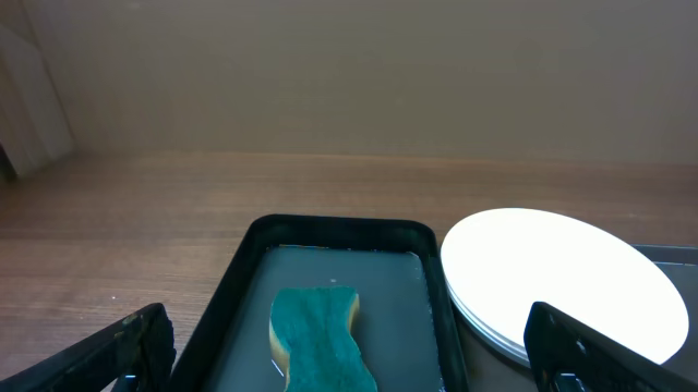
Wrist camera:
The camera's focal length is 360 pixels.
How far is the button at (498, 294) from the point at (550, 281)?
no button in this image
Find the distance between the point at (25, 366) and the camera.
10.4 inches
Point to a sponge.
(322, 338)
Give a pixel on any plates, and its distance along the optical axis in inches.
(556, 277), 13.0 inches
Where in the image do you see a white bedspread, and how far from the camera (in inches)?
white bedspread not visible
